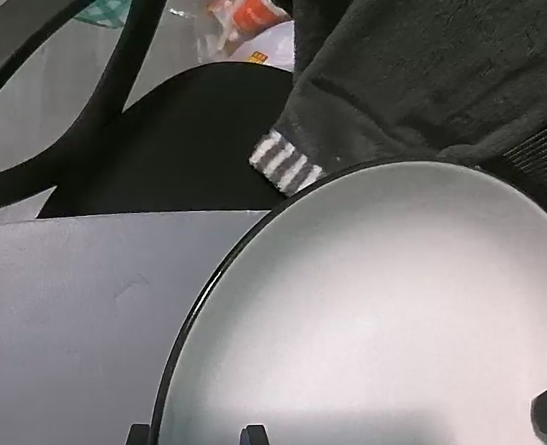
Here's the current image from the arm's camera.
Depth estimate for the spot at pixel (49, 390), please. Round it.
13 cm
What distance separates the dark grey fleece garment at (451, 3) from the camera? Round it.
31 cm
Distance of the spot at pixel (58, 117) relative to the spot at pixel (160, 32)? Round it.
33 cm
